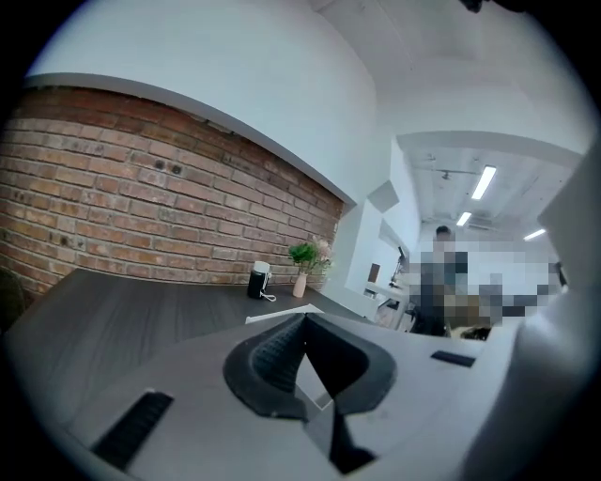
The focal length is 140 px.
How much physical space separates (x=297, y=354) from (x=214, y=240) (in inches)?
24.06

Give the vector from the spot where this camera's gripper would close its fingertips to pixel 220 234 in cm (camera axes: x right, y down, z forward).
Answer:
(-37.5, -8.6, 46.2)

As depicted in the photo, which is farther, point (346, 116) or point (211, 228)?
point (346, 116)

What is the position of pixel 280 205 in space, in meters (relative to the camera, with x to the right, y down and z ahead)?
(-0.125, -0.199, 0.750)

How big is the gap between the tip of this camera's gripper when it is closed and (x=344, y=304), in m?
0.770

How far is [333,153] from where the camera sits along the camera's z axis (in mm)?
756

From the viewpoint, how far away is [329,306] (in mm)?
692

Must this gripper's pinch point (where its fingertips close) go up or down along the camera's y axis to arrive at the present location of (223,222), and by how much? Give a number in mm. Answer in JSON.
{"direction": "up", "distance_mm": 140}

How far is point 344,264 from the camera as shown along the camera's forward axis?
40.80 inches

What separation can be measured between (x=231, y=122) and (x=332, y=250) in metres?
1.032

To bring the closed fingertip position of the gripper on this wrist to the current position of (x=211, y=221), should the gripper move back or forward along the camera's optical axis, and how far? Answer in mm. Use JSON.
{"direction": "forward", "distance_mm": 427}

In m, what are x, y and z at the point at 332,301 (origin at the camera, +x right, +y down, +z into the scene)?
(0.172, 0.346, 0.777)

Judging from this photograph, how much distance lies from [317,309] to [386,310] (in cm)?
304.7

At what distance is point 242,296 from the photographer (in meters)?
0.565

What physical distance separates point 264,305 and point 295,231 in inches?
18.25

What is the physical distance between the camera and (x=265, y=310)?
511 millimetres

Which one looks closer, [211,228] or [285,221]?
[211,228]

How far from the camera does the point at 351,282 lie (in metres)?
1.052

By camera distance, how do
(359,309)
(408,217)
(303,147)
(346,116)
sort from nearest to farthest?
(303,147) → (359,309) → (346,116) → (408,217)

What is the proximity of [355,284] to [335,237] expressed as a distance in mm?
424

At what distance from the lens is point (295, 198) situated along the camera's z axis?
2.654 feet

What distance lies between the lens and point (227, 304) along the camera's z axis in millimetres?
467

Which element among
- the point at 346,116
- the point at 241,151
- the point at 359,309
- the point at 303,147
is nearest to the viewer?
the point at 241,151

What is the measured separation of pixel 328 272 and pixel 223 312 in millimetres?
841

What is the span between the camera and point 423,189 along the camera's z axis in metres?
2.856

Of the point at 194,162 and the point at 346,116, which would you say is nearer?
the point at 194,162

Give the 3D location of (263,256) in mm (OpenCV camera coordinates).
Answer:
(-213, 77, 736)
